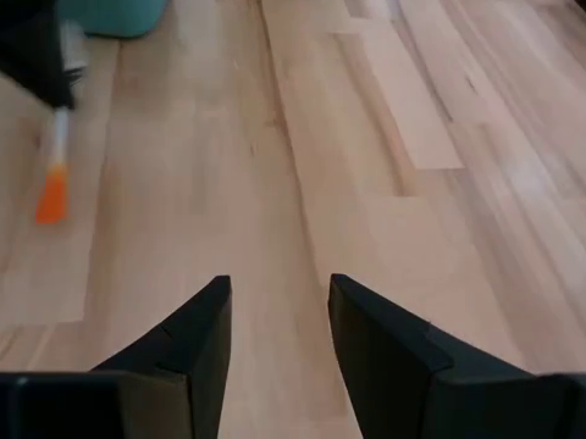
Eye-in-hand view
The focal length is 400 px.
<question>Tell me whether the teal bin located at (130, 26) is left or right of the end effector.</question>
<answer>left</answer>
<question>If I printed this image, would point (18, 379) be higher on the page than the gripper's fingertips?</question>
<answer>no</answer>
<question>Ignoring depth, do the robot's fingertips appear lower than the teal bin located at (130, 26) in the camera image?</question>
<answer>yes</answer>
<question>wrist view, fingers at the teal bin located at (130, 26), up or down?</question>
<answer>up</answer>
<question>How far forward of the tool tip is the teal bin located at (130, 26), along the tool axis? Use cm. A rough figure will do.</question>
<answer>28</answer>
